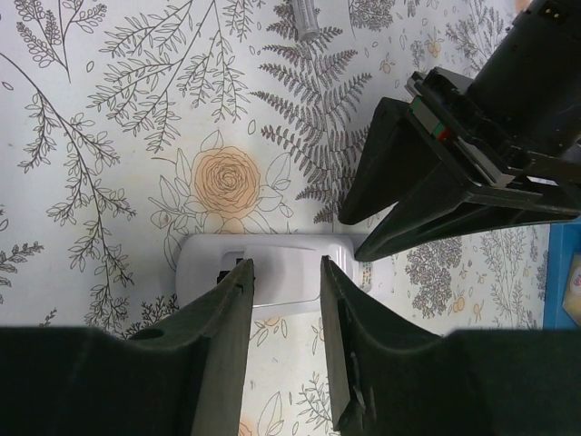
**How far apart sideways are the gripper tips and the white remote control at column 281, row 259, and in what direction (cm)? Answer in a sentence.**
For the fingers to line up with the white remote control at column 281, row 259, the hand should shift 0.4 cm to the left.

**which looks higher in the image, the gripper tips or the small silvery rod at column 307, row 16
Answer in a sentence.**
In the image, the small silvery rod at column 307, row 16 appears higher than the gripper tips.

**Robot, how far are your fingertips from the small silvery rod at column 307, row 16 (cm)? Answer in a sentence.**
The Euclidean distance from the gripper fingertips to the small silvery rod at column 307, row 16 is 17.0 cm.

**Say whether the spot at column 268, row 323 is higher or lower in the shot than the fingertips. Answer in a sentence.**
In the shot, the spot at column 268, row 323 appears lower than the fingertips.

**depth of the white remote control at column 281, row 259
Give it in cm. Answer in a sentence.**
Judging by eye, the white remote control at column 281, row 259 is 19.7 cm from the camera.

